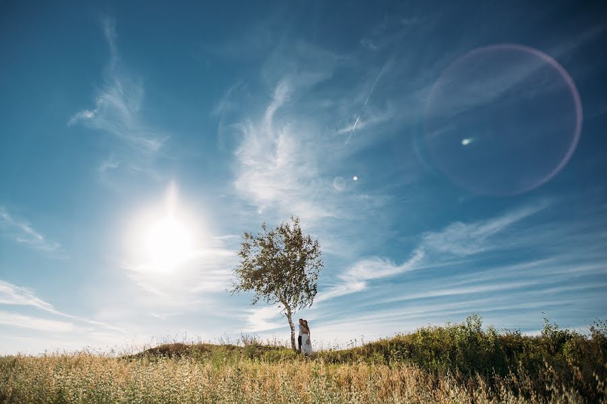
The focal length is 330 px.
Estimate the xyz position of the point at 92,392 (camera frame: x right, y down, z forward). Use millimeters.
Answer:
(-4495, 4051, 7094)

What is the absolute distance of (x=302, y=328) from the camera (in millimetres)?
21281

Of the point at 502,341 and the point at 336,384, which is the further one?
the point at 502,341

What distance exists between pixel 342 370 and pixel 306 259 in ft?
65.7

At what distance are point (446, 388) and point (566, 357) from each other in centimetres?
685

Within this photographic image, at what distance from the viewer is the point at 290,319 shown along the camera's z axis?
1137 inches

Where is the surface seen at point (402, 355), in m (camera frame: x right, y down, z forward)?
(4.85, 7.48, 16.27)

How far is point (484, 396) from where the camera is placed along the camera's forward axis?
24.4 ft

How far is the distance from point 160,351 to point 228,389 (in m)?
19.7

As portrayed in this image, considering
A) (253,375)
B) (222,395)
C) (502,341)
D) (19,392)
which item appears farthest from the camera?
(502,341)

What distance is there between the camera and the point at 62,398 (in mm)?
7203

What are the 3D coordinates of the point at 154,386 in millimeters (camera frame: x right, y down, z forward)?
(-3020, 3743, 6746)

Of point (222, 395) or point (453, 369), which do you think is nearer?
point (222, 395)

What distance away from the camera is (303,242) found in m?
31.2

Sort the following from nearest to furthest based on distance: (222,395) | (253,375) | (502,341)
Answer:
(222,395), (253,375), (502,341)

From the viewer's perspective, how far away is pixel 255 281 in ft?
99.8

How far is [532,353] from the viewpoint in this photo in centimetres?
1362

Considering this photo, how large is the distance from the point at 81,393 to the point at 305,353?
15.6 meters

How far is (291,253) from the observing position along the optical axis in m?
30.7

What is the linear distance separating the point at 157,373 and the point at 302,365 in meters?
5.43

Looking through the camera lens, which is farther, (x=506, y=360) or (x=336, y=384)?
(x=506, y=360)

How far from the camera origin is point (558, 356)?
1149 cm

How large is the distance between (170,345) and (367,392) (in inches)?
848
